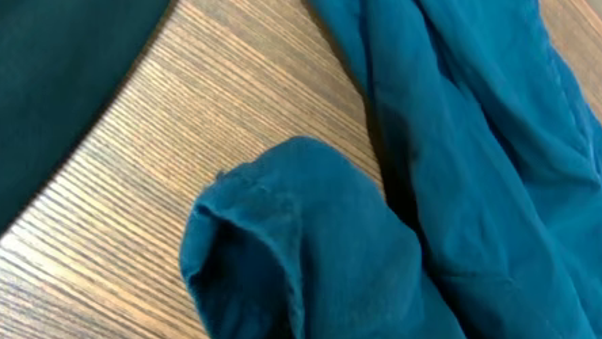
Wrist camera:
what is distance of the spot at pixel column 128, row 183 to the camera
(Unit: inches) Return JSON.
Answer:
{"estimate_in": 7.2}
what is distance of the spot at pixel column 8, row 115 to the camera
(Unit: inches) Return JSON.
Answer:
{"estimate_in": 6.2}
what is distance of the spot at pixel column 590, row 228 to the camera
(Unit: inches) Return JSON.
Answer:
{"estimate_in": 11.4}
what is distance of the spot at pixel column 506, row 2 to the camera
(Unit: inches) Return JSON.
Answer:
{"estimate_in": 10.7}
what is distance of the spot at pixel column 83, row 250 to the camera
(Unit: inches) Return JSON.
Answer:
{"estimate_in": 6.8}
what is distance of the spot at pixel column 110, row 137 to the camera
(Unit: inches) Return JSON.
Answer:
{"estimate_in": 7.2}
